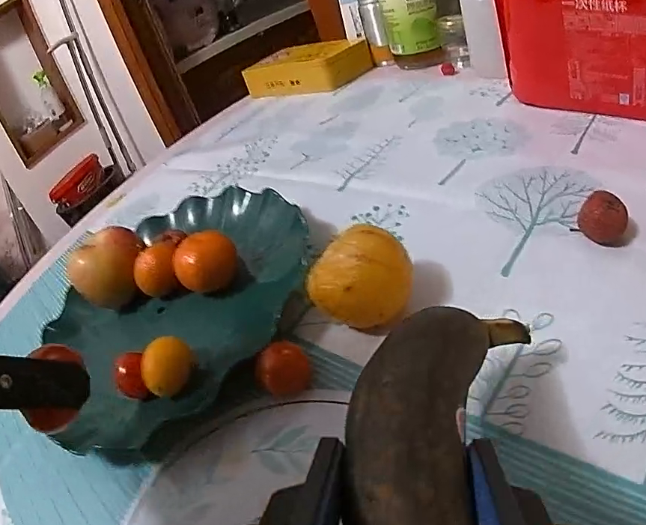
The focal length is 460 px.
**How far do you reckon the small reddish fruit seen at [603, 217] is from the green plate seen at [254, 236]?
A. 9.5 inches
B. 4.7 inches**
A. 9.5 inches

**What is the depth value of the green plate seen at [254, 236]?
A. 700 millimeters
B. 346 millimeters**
B. 346 millimeters

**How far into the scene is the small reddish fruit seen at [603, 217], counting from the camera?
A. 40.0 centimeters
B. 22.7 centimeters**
B. 22.7 centimeters

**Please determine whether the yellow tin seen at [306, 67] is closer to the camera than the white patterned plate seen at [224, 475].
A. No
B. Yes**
A. No

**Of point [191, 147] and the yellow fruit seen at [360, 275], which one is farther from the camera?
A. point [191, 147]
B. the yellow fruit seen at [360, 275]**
A. point [191, 147]

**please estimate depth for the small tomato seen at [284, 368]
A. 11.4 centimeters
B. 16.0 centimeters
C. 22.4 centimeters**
C. 22.4 centimeters

